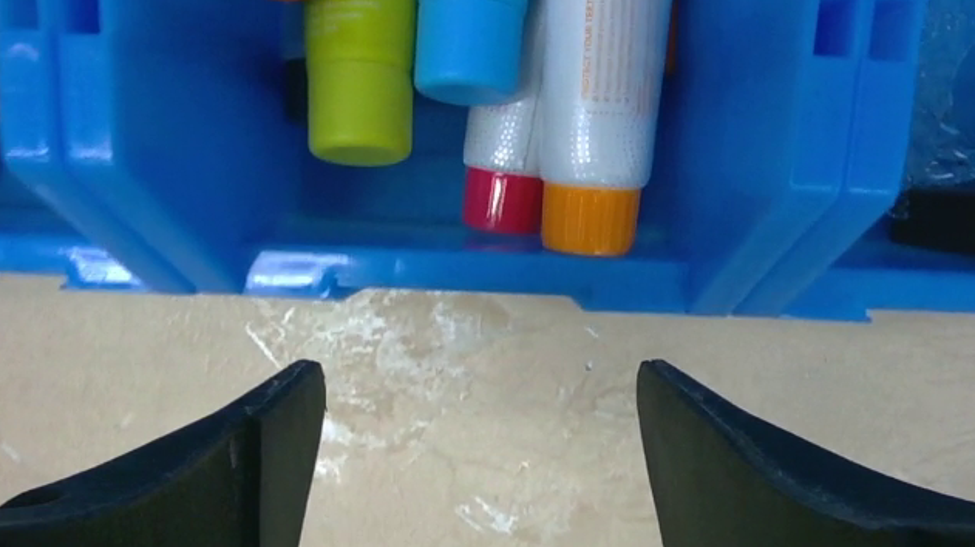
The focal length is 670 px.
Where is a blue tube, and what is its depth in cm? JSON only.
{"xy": [475, 0], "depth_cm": 17.4}
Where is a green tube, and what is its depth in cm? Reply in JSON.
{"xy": [360, 33], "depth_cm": 17.6}
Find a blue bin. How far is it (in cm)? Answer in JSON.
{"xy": [747, 158], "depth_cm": 15.0}
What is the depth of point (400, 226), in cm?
23.4
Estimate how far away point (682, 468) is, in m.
0.117
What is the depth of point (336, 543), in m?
0.269
